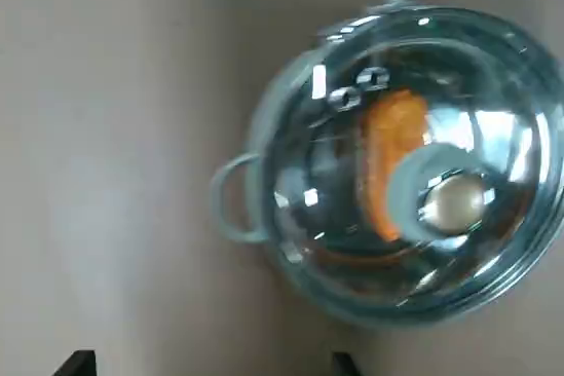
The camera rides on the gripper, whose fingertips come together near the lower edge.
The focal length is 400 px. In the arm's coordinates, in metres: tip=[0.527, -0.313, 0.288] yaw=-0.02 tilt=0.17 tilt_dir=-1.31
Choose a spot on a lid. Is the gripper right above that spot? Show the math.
Lid: pixel (412, 168)
Spot straight below the gripper: (220, 200)
Offset right in the image ≈ 0.127 m
Offset up in the image ≈ 0.056 m
Image right, in the arm's axes = (cos(yaw), sin(yaw)) = (cos(-0.02), sin(-0.02)) = (1.000, -0.020)
Image up, in the arm's axes = (-sin(yaw), cos(yaw)) = (0.020, 1.000)
Move = offset right × image right + offset up × image up = 0.127 × (1.000, -0.020) + 0.056 × (0.020, 1.000) = (0.128, 0.053) m
New position = tip + move = (0.527, -0.313) + (0.128, 0.053) = (0.655, -0.260) m
Distance to move = √(0.128² + 0.053²) = 0.139 m
Lined up (within 0.02 m)? 0.139 ≥ 0.02, so no
